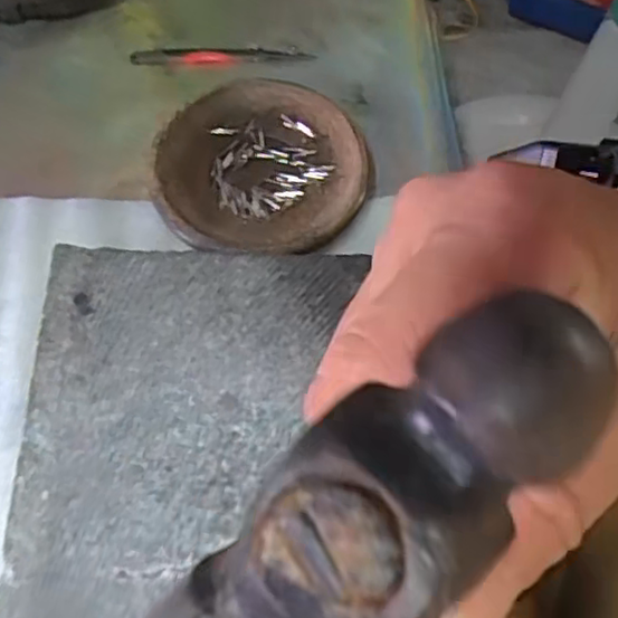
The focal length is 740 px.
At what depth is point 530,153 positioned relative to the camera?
260 mm

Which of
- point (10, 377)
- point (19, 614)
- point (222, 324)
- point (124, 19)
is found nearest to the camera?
point (19, 614)

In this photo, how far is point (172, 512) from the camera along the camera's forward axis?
0.26 m

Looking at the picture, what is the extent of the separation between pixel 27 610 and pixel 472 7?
1.23 meters

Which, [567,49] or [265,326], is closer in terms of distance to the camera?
[265,326]

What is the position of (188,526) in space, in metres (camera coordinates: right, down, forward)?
(-0.041, 0.073, 0.258)

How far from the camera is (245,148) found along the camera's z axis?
0.40 meters

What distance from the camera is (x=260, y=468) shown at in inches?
10.56

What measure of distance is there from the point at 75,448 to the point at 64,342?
0.139ft

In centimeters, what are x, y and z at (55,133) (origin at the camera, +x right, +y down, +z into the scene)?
(-14.2, -9.8, 40.7)

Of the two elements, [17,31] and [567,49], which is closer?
[17,31]

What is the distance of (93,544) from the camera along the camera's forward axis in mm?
255

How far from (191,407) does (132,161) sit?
17.7cm

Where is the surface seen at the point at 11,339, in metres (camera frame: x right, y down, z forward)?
(-0.140, 0.014, 0.348)

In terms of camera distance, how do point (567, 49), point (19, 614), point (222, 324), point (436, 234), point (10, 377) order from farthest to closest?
point (567, 49) → point (10, 377) → point (222, 324) → point (19, 614) → point (436, 234)

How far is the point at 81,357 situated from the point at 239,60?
22.6 cm

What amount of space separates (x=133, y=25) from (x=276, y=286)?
0.23 metres

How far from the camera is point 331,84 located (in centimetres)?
42.5

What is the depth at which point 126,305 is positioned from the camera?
294 millimetres

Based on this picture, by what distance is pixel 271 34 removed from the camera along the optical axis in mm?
432

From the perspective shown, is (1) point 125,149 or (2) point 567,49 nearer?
(1) point 125,149

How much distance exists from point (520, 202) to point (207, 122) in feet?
0.97

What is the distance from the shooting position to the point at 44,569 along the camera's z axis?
25.1 centimetres
